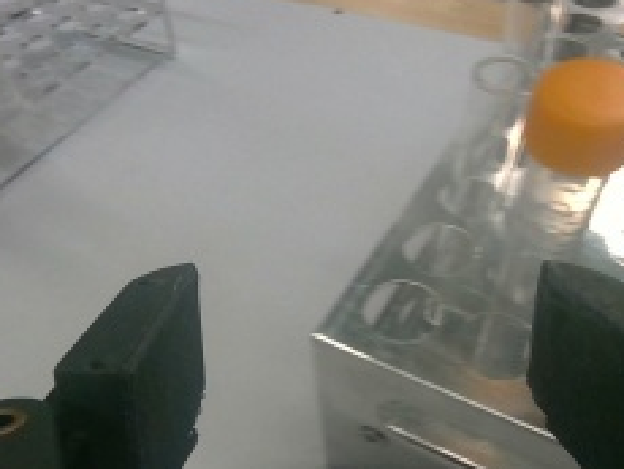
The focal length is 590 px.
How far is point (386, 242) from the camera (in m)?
0.159
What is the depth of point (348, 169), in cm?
29.4
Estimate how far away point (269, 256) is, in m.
0.259
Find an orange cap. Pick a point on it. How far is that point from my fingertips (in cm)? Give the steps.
Where the fingertips would meet: at (371, 345), depth ≈ 11.2 cm
Orange cap: at (590, 101), depth ≈ 10.0 cm
Ahead = object depth - fingertip depth = 10.0 - 11.2 = -1.2 cm
Right of the fingertips ≈ 3.6 cm
Down from the fingertips ≈ -4.2 cm
Straight-line distance = sqrt(ahead^2 + right^2 + down^2) = sqrt((-1.2)^2 + 3.6^2 + (-4.2)^2) = 5.7 cm
